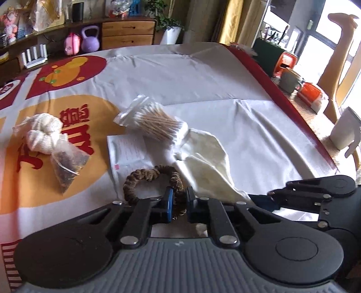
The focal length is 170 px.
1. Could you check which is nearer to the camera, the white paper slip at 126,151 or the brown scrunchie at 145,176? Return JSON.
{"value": "brown scrunchie"}
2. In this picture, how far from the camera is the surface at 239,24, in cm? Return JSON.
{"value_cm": 129.6}
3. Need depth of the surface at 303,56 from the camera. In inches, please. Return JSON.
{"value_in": 78.5}
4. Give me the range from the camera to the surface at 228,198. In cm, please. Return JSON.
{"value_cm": 16.0}
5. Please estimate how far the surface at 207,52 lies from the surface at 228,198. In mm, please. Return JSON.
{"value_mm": 510}
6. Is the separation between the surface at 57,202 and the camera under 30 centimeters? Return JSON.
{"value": true}
